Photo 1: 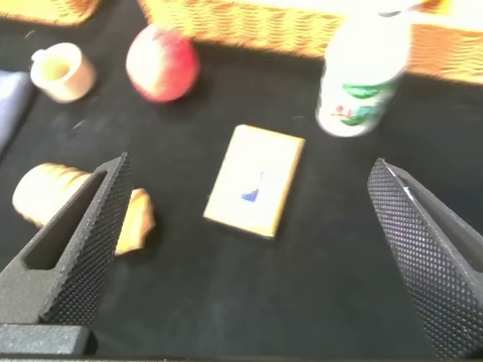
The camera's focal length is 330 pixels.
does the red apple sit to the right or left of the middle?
left

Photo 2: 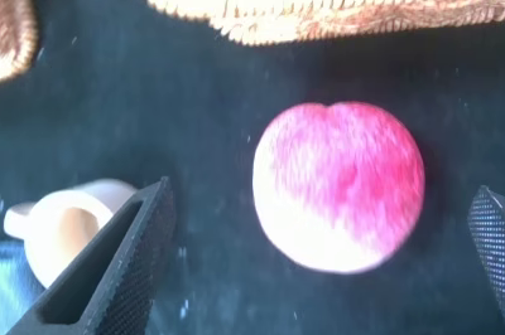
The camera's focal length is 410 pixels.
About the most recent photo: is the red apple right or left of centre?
right

